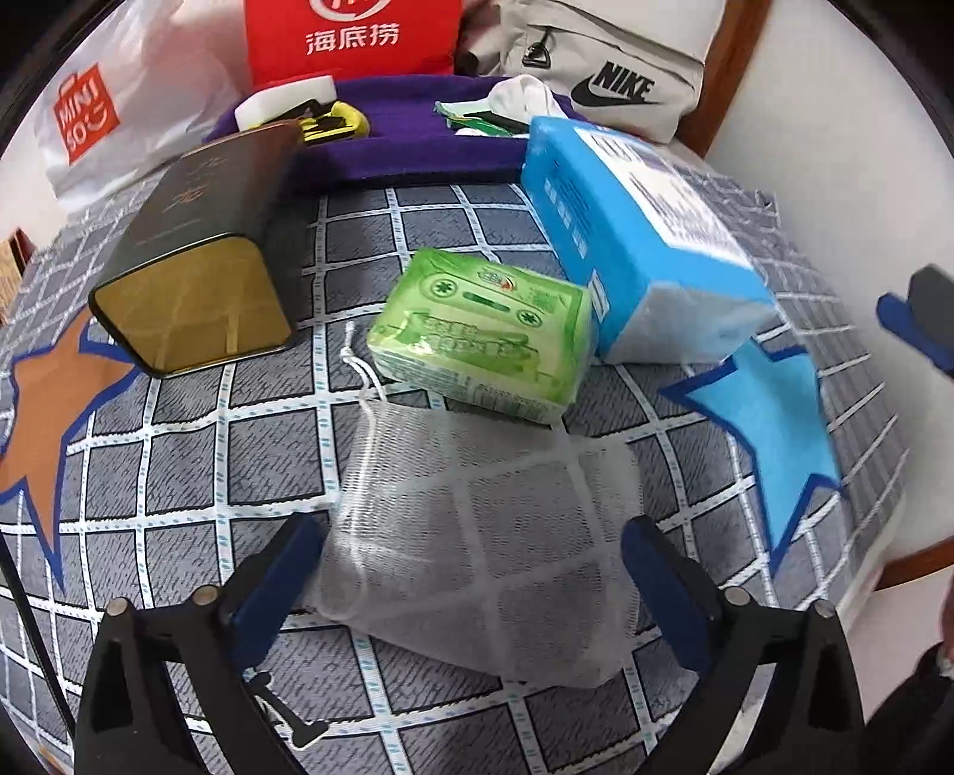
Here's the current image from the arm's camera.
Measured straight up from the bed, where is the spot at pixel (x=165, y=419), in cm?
Approx. 0.0 centimetres
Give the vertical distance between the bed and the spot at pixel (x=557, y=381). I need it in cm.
Approx. 2.3 centimetres
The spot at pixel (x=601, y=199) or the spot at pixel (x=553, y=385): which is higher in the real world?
The spot at pixel (x=601, y=199)
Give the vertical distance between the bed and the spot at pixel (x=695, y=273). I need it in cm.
Approx. 5.3 centimetres
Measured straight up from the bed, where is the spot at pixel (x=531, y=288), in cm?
Approx. 2.4 centimetres
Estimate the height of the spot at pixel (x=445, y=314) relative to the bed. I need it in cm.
Approx. 2.5 centimetres
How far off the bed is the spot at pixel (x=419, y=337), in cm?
Approx. 2.2 centimetres
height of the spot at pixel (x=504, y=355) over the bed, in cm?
Approx. 2.4 centimetres
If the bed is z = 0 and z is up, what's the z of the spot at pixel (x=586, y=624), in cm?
Approx. 0.0 centimetres
